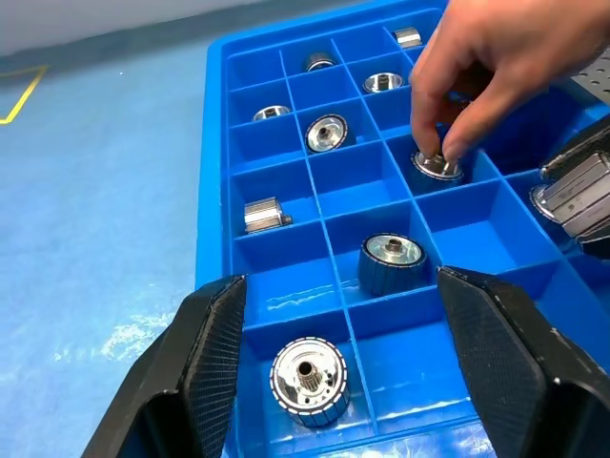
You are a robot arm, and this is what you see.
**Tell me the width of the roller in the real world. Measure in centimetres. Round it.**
Roughly 3 centimeters.

